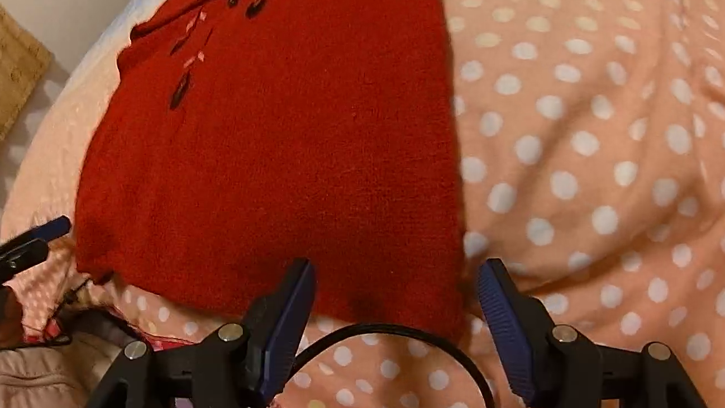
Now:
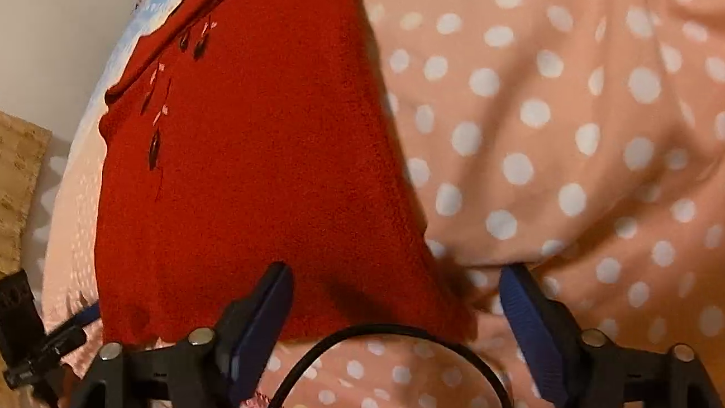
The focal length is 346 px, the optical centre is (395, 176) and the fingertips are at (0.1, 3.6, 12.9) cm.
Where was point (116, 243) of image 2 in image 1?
[108, 176]
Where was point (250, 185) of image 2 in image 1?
[283, 149]
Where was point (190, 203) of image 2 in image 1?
[208, 153]
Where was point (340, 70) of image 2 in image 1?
[410, 65]
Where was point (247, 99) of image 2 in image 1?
[297, 68]
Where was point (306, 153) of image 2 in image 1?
[357, 133]
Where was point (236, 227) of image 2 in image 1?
[256, 189]
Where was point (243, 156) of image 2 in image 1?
[282, 121]
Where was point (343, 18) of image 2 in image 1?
[421, 20]
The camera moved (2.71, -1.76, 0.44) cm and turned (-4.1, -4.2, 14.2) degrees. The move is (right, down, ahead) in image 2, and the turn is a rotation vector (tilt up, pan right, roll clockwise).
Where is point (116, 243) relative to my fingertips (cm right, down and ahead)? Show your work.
In image 1: (108, 176)
Lens distortion: too large to triangulate
Estimated depth ≈ 21.6 cm
Right of the camera ≈ -23.5 cm
Down from the camera ≈ 5.7 cm
From the fingertips = (right, down, depth) - fingertips = (-23.5, 5.7, 21.6) - (0.1, 3.6, 12.9) = (-23.6, 2.1, 8.7) cm
Between the fingers? no
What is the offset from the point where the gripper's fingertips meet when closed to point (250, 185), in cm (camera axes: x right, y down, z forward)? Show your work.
In image 1: (283, 149)
Lens distortion: too large to triangulate
Estimated depth ≈ 14.6 cm
Right of the camera ≈ -6.5 cm
Down from the camera ≈ 0.4 cm
From the fingertips = (right, down, depth) - fingertips = (-6.5, 0.4, 14.6) - (0.1, 3.6, 12.9) = (-6.6, -3.2, 1.7) cm
Between the fingers? no
